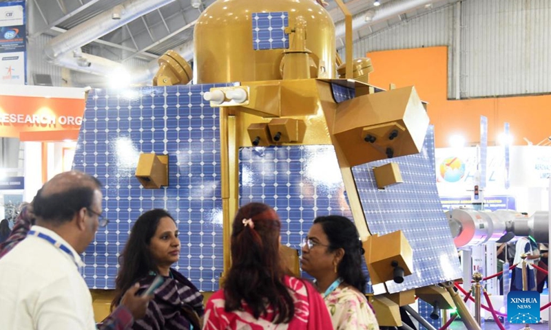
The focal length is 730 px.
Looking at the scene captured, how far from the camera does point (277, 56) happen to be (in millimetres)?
5258

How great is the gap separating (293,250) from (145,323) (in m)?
1.26

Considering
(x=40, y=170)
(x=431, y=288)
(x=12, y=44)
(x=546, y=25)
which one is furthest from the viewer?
(x=546, y=25)

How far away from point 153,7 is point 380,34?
13409 millimetres

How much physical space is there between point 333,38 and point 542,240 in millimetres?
4175

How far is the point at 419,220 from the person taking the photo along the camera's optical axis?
5496 mm

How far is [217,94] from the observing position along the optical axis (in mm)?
4223

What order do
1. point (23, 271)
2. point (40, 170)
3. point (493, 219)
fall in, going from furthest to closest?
point (40, 170)
point (493, 219)
point (23, 271)

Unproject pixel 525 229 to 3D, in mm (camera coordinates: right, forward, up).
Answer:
(2979, 8672, -774)

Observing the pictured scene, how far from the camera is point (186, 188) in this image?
191 inches

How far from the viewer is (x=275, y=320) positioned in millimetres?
2855

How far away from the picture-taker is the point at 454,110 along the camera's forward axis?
1045 inches

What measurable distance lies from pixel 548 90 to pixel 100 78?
604 inches

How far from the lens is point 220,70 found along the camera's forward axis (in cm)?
541

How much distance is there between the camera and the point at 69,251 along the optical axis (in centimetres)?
243

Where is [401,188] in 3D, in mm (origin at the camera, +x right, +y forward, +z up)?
(928, 5383, -175)

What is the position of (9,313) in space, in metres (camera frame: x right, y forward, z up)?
(-0.82, 2.24, -0.46)

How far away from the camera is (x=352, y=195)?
4750 millimetres

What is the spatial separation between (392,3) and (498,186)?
7.63 m

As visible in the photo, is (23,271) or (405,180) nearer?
(23,271)

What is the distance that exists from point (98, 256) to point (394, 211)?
6.79ft

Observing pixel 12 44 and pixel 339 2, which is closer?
pixel 339 2

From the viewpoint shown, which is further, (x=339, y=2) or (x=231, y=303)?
(x=339, y=2)
